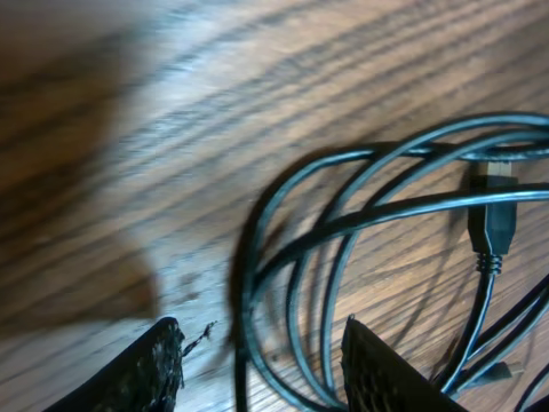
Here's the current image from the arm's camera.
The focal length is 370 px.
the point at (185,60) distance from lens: 0.082 m
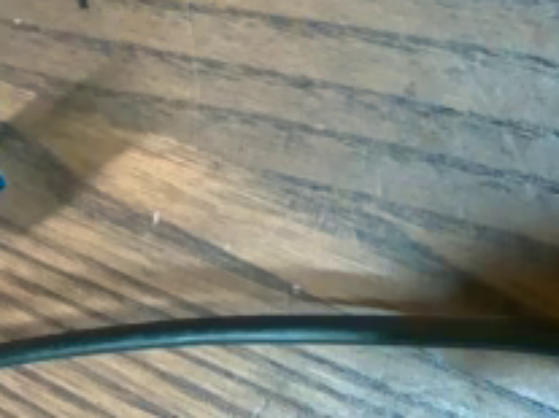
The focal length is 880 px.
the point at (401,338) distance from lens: 0.116 m
